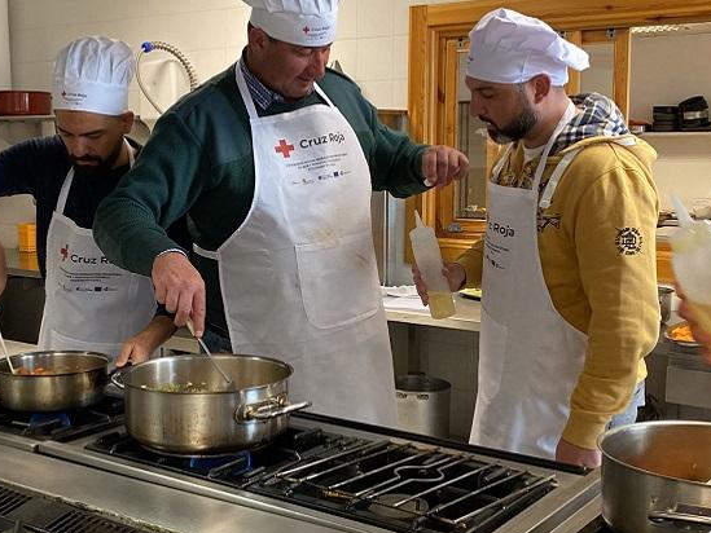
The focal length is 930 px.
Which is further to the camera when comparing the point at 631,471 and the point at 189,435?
the point at 189,435

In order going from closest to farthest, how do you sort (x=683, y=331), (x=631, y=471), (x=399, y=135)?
1. (x=631, y=471)
2. (x=399, y=135)
3. (x=683, y=331)

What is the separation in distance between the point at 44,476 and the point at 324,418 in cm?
58

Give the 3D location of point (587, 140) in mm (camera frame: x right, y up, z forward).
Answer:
(541, 296, 2219)

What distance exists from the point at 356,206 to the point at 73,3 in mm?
4120

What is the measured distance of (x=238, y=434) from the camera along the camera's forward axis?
1.54 m

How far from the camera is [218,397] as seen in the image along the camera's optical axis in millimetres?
1511

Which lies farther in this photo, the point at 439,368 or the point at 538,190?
the point at 439,368

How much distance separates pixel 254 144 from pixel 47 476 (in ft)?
3.28

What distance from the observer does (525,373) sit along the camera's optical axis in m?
2.36

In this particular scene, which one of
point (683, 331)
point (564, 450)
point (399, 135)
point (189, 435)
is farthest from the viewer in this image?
point (683, 331)

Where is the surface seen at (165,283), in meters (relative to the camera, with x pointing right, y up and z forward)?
(-0.37, -0.03, 1.80)

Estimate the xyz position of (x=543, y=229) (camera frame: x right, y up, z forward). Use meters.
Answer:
(0.44, 0.09, 2.24)

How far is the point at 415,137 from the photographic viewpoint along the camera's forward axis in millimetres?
4680

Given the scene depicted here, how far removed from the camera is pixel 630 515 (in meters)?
1.17

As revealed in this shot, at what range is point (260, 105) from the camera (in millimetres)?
2297

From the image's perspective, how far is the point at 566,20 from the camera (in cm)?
423

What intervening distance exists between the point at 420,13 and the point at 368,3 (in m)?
0.31

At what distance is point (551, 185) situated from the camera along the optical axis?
87.4 inches

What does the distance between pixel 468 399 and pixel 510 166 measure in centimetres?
230

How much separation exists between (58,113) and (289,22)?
771mm

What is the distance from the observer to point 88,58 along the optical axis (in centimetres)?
246

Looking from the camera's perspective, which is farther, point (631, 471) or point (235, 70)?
point (235, 70)
